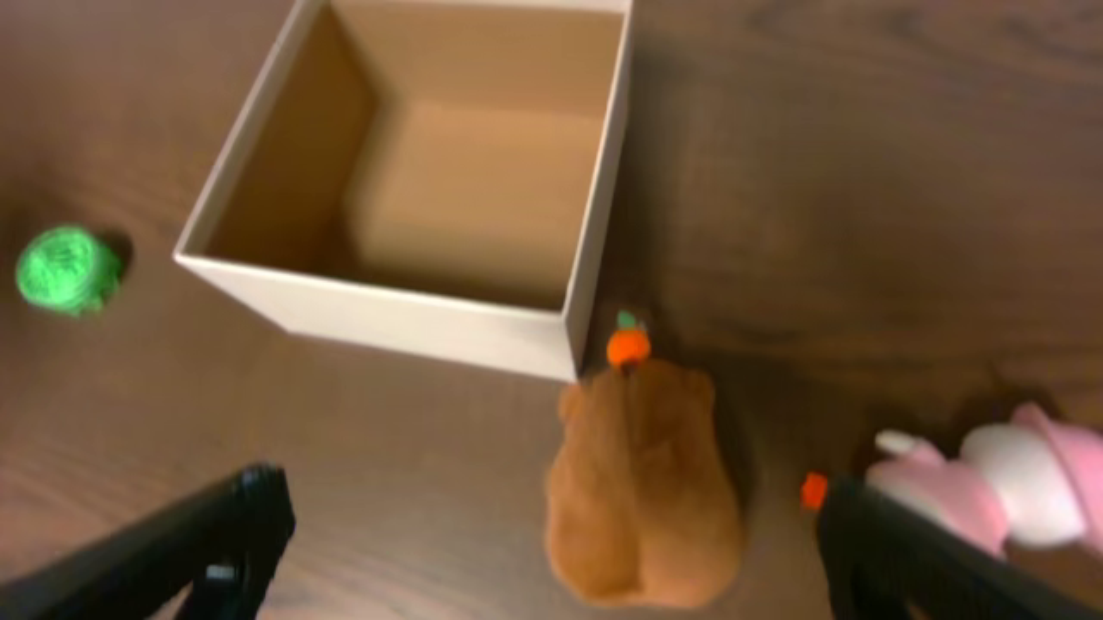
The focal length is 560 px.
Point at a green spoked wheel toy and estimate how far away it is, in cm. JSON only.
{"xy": [71, 267], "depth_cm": 34.7}
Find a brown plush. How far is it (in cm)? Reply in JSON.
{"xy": [645, 533], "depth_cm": 21.0}
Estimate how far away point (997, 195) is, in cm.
32.5
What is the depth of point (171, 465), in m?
0.324
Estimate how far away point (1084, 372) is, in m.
0.288
